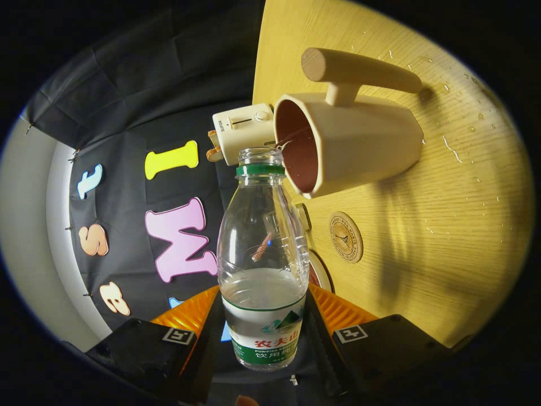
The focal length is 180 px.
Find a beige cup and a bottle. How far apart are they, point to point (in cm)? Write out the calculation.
Beige cup: pixel (348, 134), depth: about 7.7 cm
Bottle: pixel (263, 263), depth: about 9.8 cm
Difference in the image plane: about 8.7 cm
Depth difference = 9.8 - 7.7 = 2.1 cm
Distance = sqrt(difference in the image plane^2 + depth difference^2) = sqrt(8.7^2 + 2.1^2) = 8.9 cm
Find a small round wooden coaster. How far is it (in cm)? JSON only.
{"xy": [345, 235], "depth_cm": 28.2}
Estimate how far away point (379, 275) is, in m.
0.212
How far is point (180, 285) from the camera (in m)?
0.650
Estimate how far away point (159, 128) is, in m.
0.779
